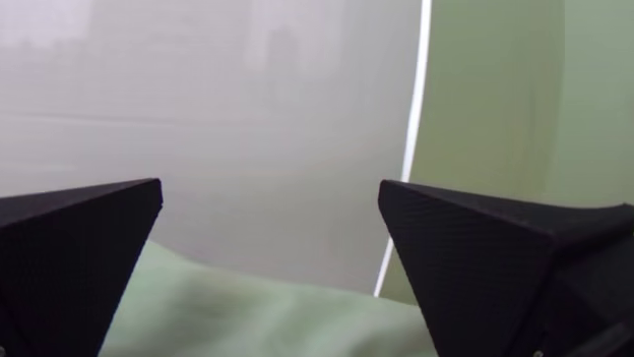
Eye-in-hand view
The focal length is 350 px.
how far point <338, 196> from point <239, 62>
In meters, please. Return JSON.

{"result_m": 0.268}

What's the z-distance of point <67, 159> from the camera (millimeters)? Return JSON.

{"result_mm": 320}

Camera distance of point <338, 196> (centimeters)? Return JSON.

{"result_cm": 56.4}

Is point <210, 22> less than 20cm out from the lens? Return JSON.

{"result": false}

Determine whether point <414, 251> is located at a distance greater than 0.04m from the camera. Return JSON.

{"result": true}

